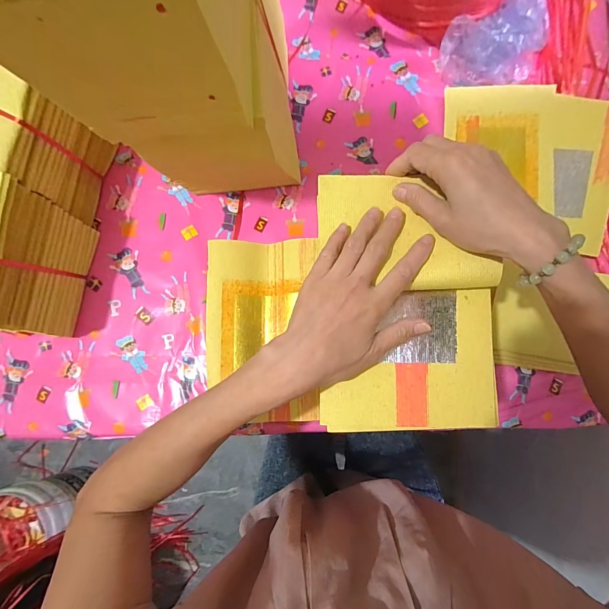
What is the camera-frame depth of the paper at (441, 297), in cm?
29.4
